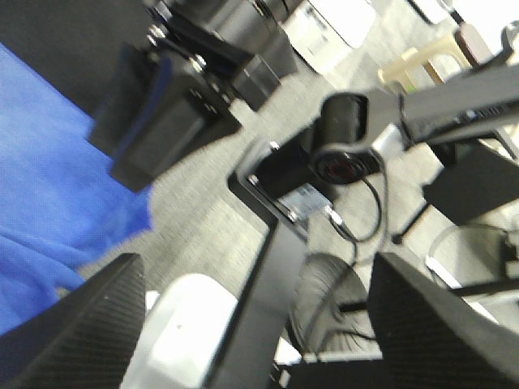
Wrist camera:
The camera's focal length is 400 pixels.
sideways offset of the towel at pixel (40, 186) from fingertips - 21.4 centimetres to the left
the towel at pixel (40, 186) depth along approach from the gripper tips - 27.8 centimetres
